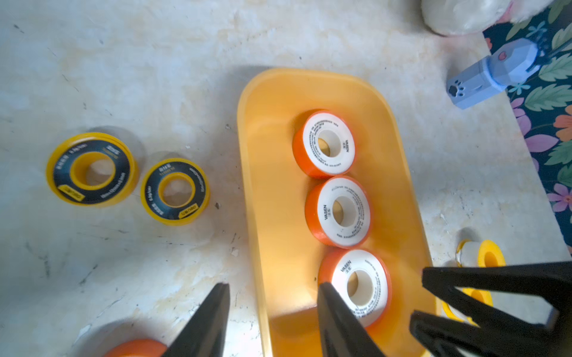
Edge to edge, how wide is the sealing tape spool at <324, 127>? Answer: 7.2 cm
